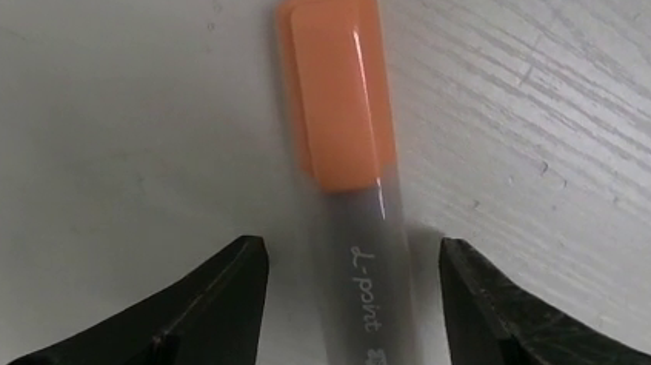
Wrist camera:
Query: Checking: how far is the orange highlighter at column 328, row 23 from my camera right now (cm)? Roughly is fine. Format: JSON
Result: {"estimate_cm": 13}
